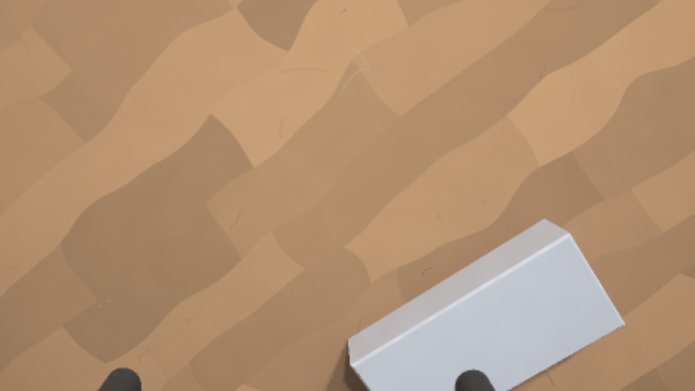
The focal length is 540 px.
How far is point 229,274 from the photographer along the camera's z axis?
216mm

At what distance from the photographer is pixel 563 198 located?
0.706 feet

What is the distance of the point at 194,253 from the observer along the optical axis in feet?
0.700

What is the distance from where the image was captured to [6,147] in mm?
203

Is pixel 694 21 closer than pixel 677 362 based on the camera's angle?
Yes

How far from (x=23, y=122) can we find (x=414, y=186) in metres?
0.155

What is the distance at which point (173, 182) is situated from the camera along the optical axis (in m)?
0.208

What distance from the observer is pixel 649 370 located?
0.230 metres

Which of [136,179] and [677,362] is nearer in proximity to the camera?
[136,179]

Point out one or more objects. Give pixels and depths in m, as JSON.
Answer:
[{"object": "block", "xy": [484, 329], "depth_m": 0.198}]

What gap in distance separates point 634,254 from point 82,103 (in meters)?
0.224

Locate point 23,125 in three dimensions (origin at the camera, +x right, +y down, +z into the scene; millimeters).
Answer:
(-127, -27, 201)

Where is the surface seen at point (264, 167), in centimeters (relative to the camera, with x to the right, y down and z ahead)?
(-3.3, -1.1, 20.8)

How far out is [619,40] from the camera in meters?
0.205

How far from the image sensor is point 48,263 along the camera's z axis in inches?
8.34

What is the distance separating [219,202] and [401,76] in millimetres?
85

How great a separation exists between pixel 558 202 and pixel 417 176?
56mm
